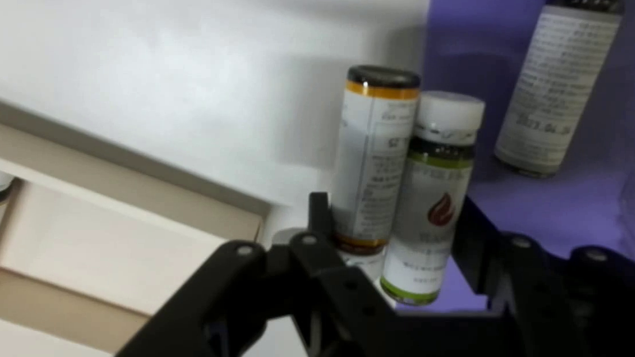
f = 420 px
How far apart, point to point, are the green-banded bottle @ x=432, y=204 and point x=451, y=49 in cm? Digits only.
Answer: 6.3
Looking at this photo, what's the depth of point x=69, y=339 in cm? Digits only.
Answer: 21.2
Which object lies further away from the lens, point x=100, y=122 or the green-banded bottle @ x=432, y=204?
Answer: point x=100, y=122
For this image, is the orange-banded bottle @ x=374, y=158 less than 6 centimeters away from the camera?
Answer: no
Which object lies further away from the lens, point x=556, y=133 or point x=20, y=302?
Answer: point x=20, y=302
